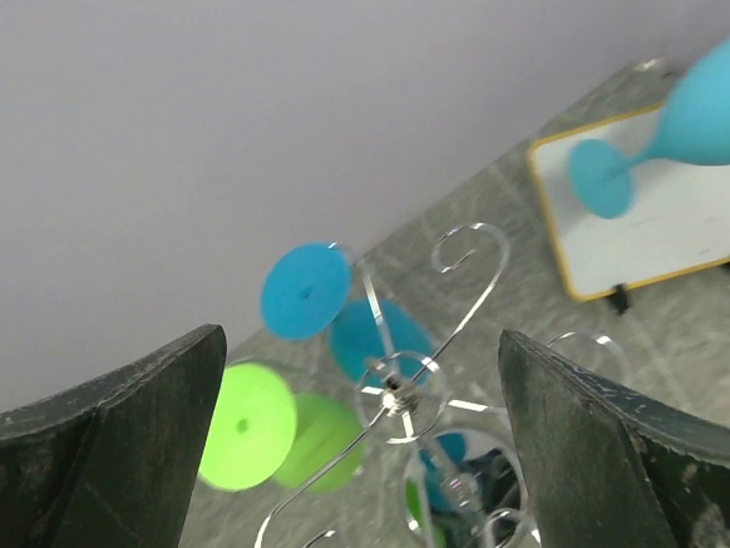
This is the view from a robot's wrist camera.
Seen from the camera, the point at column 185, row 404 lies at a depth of 0.12 m.
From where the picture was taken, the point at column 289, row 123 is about 0.57 m away.
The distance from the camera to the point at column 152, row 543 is 0.10 m.
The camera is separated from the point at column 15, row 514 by 0.06 m.
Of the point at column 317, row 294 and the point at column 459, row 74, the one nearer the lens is the point at column 317, row 294.
